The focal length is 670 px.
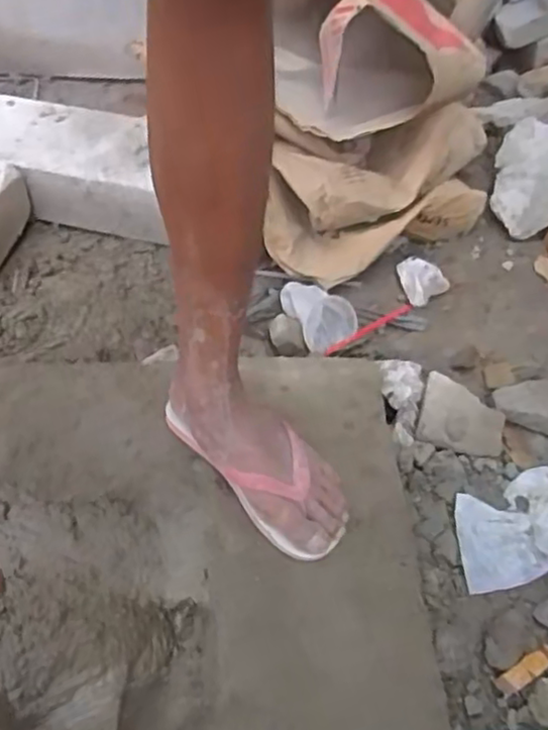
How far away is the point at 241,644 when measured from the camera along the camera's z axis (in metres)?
0.582

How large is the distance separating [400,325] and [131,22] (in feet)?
2.550

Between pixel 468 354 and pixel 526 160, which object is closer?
pixel 468 354

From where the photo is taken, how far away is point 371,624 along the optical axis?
23.79 inches

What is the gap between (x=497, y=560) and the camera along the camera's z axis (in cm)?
71.5

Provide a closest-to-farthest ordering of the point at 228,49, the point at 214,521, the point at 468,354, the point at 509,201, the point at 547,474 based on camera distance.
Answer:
the point at 228,49, the point at 214,521, the point at 547,474, the point at 468,354, the point at 509,201

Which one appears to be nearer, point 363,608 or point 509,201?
point 363,608

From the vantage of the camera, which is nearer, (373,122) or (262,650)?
(262,650)

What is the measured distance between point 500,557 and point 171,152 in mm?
530

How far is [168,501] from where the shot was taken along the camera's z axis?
0.672 meters

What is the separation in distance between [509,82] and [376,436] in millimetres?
1009

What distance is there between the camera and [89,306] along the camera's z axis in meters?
0.956

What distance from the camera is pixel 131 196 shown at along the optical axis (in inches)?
40.75

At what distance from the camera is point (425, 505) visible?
0.761 metres

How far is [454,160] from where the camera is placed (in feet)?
3.610

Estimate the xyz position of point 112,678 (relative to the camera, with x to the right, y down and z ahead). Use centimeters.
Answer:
(-15.0, 29.0, 59.5)

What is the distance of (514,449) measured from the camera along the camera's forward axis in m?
0.804

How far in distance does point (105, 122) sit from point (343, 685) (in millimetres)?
929

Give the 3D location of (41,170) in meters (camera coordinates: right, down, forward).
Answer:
(-0.361, -0.300, 1.052)

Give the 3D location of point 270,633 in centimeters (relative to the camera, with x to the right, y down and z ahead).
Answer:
(-0.3, 24.4, 59.2)

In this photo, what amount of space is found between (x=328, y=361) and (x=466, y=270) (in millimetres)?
361

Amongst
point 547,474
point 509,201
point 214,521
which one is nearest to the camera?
point 214,521

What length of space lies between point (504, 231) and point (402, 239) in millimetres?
161
